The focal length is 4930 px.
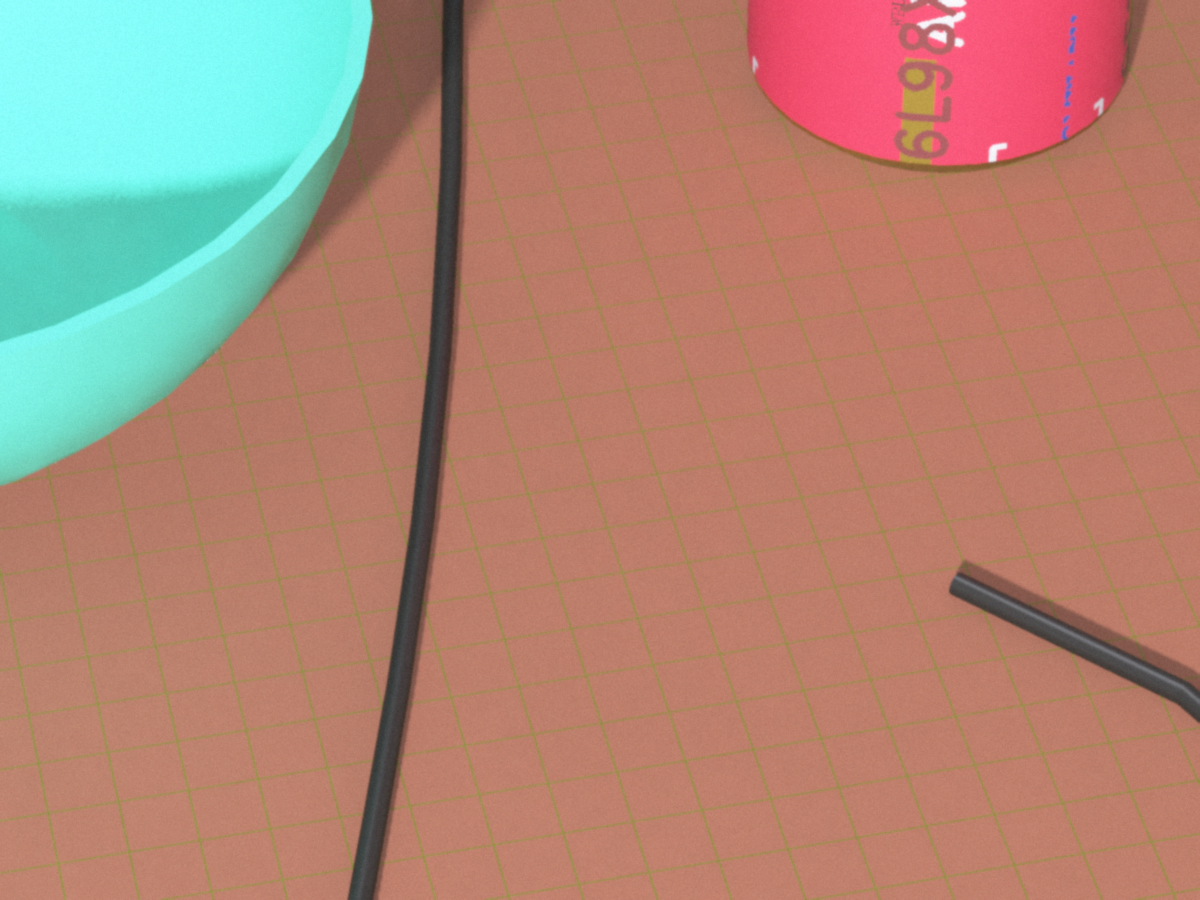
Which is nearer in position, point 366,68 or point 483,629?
point 483,629

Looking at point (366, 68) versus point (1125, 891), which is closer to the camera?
point (1125, 891)

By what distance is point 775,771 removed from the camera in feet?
2.399

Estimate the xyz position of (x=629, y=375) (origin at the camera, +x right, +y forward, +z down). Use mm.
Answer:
(5, 798, -12)

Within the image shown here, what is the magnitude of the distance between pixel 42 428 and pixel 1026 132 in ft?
0.629

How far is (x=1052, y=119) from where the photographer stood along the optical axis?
830 millimetres

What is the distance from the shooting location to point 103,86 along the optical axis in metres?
0.828

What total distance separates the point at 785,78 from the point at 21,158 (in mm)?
130

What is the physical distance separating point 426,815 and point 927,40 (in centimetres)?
17.0

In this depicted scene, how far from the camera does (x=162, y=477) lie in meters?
0.780

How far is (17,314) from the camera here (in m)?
0.803

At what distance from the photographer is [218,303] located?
732 mm

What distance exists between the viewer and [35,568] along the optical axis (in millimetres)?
764

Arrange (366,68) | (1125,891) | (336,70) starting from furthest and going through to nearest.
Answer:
(366,68)
(336,70)
(1125,891)

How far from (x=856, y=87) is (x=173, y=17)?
0.115m

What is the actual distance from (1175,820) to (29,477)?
190 mm

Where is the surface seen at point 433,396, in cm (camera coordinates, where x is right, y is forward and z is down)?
(-2.7, 78.8, -0.9)

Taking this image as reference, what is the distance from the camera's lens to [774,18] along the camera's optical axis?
32.70 inches

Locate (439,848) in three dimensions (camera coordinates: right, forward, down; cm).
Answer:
(-2.3, 72.0, 5.8)

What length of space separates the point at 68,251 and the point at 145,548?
0.227 ft

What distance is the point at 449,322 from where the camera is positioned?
0.802m

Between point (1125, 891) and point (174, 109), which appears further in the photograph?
point (174, 109)

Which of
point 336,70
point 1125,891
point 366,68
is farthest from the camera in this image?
point 366,68
